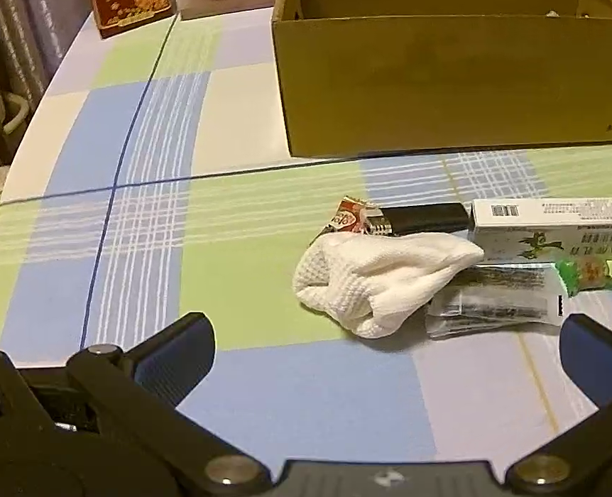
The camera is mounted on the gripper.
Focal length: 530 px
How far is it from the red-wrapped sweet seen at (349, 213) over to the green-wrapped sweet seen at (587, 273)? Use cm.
It comes to 17.4 centimeters.

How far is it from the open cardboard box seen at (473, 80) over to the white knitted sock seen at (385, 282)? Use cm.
It comes to 18.9 centimeters.

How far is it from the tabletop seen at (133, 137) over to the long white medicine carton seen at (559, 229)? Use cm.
It comes to 38.8 centimeters.

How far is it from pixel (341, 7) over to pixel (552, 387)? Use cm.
It comes to 44.8 centimeters.

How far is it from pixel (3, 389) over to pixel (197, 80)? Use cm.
It comes to 51.1 centimeters.

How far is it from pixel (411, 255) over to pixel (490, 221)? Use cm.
It comes to 7.4 centimeters.

